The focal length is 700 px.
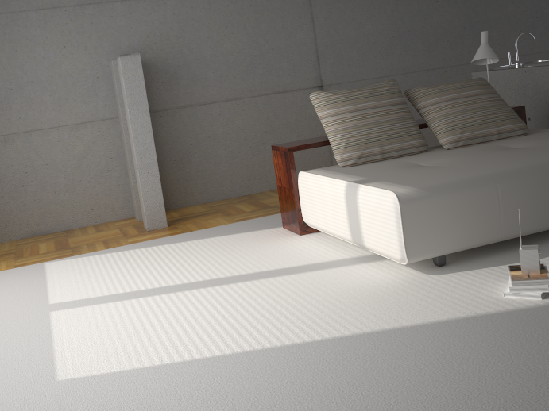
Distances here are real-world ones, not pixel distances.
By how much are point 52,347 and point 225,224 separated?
2.79 m

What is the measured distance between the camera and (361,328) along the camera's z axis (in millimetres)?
3543

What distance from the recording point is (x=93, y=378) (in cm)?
337

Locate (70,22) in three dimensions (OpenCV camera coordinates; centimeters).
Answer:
(-212, -190, 711)

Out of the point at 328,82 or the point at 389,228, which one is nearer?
the point at 389,228

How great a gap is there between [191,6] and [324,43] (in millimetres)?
1621

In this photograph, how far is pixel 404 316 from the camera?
361 centimetres

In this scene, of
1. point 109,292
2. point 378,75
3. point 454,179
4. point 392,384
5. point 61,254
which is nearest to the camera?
point 392,384

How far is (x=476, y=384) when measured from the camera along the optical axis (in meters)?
2.81

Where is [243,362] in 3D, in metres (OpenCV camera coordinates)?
(-0.15, 0.72, 3.32)

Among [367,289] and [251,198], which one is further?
[251,198]

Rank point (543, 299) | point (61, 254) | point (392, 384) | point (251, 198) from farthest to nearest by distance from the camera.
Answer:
point (251, 198) > point (61, 254) > point (543, 299) > point (392, 384)

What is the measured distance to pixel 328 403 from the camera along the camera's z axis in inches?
111

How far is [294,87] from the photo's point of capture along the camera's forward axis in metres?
8.02

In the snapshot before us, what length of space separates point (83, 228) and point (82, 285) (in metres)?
2.34

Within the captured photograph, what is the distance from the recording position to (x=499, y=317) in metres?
3.44

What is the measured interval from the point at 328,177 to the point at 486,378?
2.39 m

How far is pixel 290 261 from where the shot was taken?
4941 millimetres

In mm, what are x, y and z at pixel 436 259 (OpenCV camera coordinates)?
(980, 321, 4332)

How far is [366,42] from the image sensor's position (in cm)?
825

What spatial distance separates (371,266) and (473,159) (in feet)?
3.64

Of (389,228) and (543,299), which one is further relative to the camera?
(389,228)

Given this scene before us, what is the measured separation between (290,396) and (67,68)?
526cm
